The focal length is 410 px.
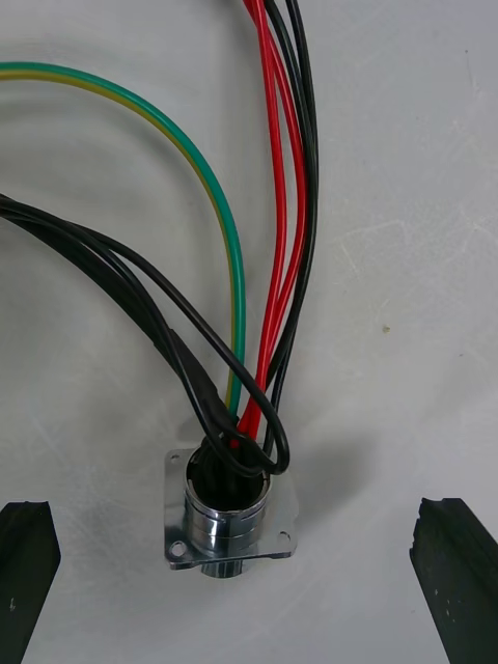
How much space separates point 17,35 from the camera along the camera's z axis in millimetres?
96

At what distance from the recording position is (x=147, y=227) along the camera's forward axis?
0.353 feet

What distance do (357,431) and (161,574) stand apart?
3.17 inches

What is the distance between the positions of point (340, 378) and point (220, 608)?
0.299ft

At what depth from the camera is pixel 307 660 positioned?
5.70 inches

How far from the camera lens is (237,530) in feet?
0.313

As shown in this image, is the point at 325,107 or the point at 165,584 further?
the point at 165,584

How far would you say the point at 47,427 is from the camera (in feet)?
0.393

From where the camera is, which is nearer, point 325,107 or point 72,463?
point 325,107

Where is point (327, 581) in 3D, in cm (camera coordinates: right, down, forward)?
(2.8, 8.5, 13.7)

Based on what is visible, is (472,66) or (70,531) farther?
(70,531)

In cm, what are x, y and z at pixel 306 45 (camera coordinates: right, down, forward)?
(1.5, -6.8, 9.6)

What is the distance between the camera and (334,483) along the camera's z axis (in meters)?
0.128

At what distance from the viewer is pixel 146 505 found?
0.418 ft

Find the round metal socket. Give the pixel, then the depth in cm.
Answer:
[230,513], 9.4 cm

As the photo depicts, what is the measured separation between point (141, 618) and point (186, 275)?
0.119 m

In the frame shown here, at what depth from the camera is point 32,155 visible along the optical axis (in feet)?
0.335

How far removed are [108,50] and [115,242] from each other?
1.86 inches
